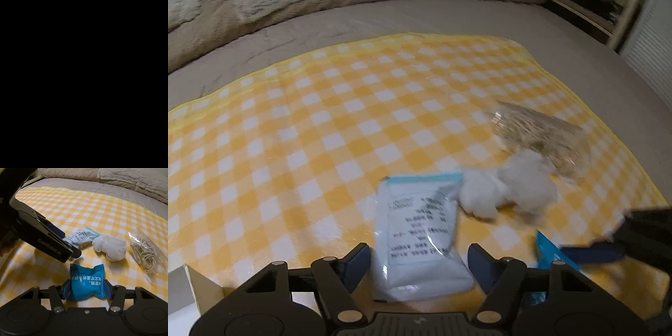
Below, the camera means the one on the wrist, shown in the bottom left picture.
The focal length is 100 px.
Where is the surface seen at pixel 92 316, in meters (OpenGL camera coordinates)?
(0.005, -0.038, -0.047)

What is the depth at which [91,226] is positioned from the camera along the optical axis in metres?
0.257

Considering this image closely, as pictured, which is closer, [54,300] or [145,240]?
[54,300]

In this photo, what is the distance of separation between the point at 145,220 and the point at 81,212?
0.235 meters

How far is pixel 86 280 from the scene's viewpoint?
12.9cm

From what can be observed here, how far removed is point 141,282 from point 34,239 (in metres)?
0.196

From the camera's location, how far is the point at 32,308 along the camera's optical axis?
0.050 meters

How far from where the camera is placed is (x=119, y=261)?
0.191 meters

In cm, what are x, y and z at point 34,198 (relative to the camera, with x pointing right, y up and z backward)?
(-24.7, 26.7, -37.9)

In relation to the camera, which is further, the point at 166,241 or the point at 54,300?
the point at 166,241

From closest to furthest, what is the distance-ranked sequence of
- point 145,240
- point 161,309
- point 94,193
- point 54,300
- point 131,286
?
1. point 161,309
2. point 54,300
3. point 131,286
4. point 145,240
5. point 94,193

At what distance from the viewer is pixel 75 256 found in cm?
16.4

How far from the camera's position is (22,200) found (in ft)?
1.235

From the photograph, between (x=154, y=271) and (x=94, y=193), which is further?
(x=94, y=193)

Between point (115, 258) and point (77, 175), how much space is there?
28.09 inches

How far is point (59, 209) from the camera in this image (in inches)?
12.54

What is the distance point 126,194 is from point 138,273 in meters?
0.472

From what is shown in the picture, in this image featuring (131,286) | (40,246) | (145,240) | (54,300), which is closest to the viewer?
(54,300)

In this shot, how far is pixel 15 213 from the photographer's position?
80 mm

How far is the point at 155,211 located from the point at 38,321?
54.4 centimetres

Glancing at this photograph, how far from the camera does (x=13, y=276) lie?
167mm

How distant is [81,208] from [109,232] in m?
0.146

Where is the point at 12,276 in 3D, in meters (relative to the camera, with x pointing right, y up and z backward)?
(-0.160, -0.051, -0.167)
